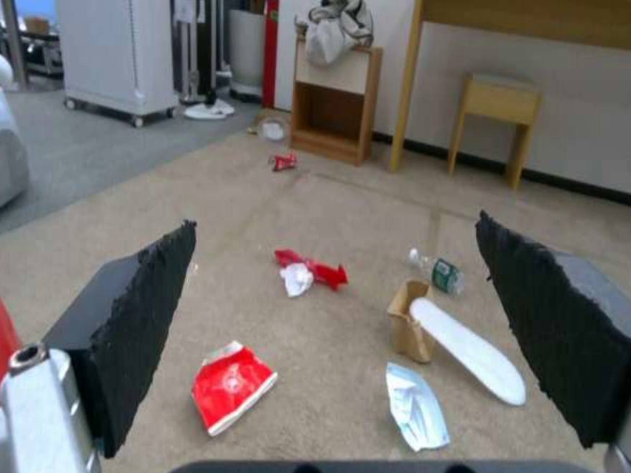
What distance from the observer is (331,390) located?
0.699m

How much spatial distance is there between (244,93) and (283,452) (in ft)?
7.649

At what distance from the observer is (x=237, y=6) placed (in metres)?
2.693

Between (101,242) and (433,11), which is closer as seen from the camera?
(101,242)

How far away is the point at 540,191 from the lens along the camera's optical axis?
5.990 ft

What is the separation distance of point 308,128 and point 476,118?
959mm

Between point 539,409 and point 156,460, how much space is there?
0.745 m

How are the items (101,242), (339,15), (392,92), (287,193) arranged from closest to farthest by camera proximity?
(101,242) < (287,193) < (339,15) < (392,92)

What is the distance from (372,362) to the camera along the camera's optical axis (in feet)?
2.528

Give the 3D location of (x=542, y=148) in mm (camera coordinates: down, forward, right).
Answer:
(-367, 1937, 1266)

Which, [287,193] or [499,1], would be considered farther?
[499,1]

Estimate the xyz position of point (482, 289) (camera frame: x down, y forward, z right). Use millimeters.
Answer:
(120, 1052, 505)

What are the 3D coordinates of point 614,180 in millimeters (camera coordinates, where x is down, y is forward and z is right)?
(-224, 1855, 1593)

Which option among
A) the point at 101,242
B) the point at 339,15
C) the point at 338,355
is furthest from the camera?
the point at 339,15

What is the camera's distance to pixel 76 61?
73.40 inches

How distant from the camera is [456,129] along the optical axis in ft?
6.045

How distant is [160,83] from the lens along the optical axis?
1930 millimetres

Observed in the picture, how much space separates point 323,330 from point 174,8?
6.653ft

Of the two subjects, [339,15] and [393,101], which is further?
[393,101]

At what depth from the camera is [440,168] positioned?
1.917 metres

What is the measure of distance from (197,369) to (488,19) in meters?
1.851

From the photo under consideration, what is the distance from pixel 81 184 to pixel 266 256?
0.766 metres

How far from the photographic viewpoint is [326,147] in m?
1.813
